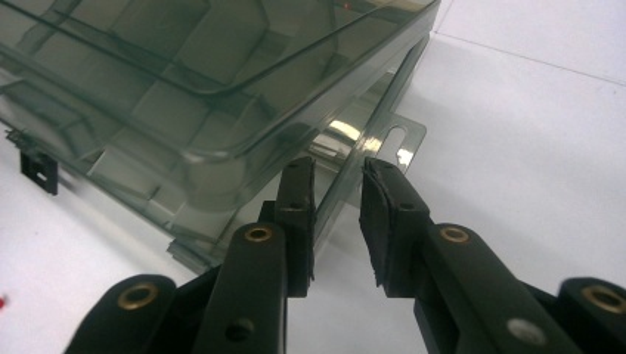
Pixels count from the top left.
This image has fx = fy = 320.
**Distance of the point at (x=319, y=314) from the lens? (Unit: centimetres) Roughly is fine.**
14 cm

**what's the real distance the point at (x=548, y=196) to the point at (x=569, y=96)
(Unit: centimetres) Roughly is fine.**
5 cm

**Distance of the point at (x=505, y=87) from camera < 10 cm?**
No

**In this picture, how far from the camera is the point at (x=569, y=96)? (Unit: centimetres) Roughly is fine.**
16 cm

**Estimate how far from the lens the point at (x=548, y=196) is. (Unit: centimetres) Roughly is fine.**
14 cm

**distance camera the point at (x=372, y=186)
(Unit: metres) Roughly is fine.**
0.09 m

